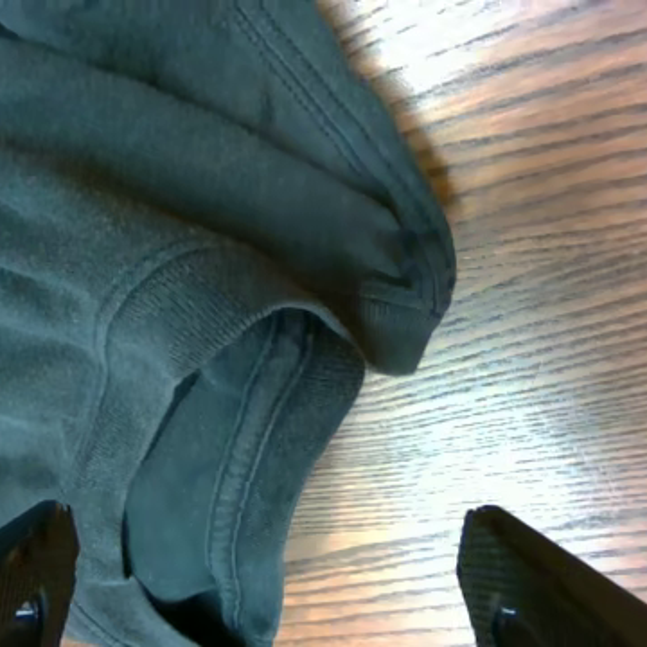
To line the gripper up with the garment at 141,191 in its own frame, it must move 3.4 cm up.
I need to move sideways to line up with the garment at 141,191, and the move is 3.8 cm left.
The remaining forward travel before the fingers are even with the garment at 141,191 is 10.2 cm.
